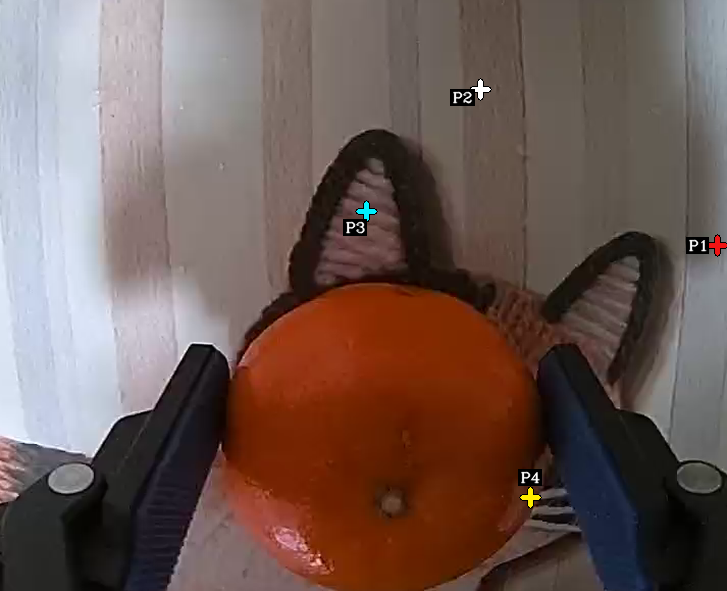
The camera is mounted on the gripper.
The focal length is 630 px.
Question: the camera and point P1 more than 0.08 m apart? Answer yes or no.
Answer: yes

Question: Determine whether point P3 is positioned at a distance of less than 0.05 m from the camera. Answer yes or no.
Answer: no

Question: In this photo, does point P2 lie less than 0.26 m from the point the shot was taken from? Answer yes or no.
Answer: yes

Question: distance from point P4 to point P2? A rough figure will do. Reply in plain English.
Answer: About 0.09 m, straight-line.

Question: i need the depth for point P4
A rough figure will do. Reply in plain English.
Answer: 0.11 m from the camera.

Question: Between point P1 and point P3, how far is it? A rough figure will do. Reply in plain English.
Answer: Around 0.09 m, point to point.

